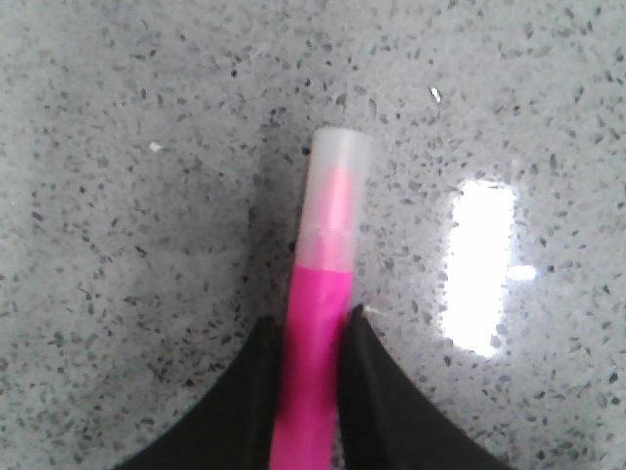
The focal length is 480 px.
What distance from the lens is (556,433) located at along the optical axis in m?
0.12

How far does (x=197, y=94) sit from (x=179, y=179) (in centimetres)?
2.5

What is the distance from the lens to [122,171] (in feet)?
0.45

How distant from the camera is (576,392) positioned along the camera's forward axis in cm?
12.4

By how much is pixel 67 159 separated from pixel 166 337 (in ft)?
0.19

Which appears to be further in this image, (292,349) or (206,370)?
(206,370)

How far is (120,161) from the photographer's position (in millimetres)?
138

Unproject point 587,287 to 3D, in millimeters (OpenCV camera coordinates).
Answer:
(70, 18, 125)

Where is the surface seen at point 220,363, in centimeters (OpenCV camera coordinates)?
(-2.5, 4.0, 13.2)

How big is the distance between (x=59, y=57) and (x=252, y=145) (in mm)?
63

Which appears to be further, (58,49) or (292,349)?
(58,49)

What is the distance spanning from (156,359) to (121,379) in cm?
1.1

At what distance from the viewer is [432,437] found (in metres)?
0.07

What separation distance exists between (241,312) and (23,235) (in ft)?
0.22

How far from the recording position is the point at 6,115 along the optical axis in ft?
0.47

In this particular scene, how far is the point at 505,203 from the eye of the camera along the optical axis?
127 mm

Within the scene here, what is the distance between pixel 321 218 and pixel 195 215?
41 mm

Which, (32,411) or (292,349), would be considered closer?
(292,349)

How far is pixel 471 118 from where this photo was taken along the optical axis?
0.13 metres

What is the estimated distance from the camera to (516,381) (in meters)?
0.12

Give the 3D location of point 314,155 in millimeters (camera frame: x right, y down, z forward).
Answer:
(0, -15, 119)
